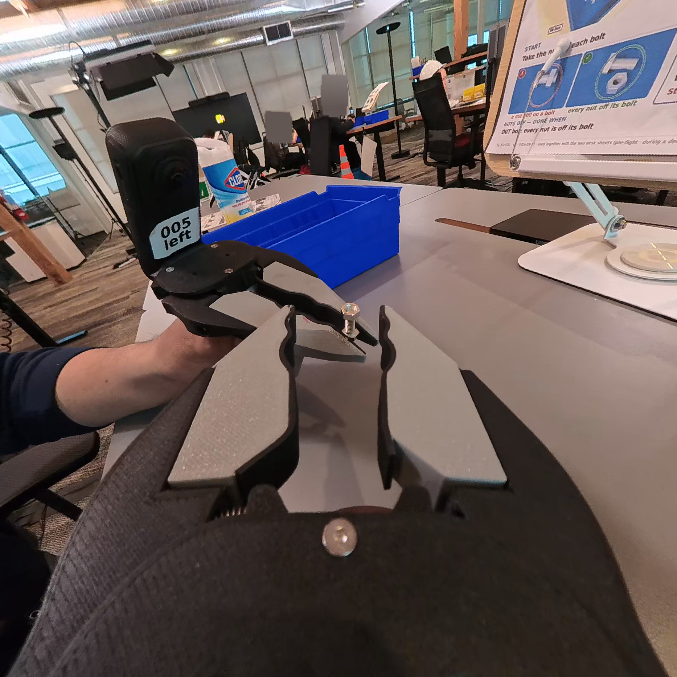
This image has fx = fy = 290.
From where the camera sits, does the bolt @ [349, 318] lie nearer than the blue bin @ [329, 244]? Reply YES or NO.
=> YES
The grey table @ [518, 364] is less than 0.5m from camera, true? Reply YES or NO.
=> YES
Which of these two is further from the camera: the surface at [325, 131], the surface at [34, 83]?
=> the surface at [34, 83]
